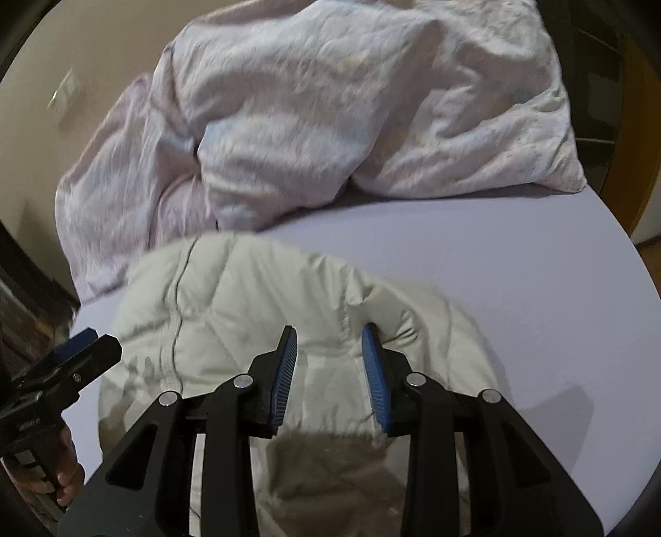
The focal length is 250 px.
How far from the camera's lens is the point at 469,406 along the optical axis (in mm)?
66

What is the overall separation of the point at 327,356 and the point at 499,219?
26.3cm

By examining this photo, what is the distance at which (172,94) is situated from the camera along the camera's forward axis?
0.266 metres

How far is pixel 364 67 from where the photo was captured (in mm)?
201

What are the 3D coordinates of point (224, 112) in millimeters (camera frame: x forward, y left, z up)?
(279, 146, 215)

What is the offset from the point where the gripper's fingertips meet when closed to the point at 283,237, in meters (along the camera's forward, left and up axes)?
(0.209, 0.065, 0.079)

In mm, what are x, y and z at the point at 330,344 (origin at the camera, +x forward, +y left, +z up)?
(118, 0, -36)

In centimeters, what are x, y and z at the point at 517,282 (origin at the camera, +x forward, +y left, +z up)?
(19.9, -18.3, -1.3)

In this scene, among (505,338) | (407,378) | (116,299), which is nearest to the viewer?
(407,378)

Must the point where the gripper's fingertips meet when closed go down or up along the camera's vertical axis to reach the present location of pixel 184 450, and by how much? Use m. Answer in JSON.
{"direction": "down", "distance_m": 0.017}

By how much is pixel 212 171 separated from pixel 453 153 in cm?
30.9

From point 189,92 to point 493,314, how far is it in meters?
0.459

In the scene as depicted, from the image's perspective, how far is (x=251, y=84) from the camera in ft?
0.792

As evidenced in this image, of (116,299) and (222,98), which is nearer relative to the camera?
(222,98)

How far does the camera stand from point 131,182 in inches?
12.55

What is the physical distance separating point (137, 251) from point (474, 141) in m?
0.560

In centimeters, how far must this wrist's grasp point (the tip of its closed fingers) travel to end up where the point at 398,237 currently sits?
18.3

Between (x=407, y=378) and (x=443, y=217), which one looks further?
(x=443, y=217)

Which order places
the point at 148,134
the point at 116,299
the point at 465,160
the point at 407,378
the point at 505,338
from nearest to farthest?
the point at 407,378
the point at 505,338
the point at 465,160
the point at 148,134
the point at 116,299

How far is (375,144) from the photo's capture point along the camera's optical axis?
0.270 metres

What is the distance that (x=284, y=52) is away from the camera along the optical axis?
201 millimetres

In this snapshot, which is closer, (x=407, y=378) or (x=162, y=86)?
(x=407, y=378)

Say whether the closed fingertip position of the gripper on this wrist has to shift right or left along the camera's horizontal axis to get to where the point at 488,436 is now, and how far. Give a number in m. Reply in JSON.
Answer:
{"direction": "right", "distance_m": 0.042}

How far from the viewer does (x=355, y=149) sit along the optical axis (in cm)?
26.8

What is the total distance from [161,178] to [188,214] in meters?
0.081

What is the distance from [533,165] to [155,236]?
22.98 inches

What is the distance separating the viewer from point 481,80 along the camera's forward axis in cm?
19.3
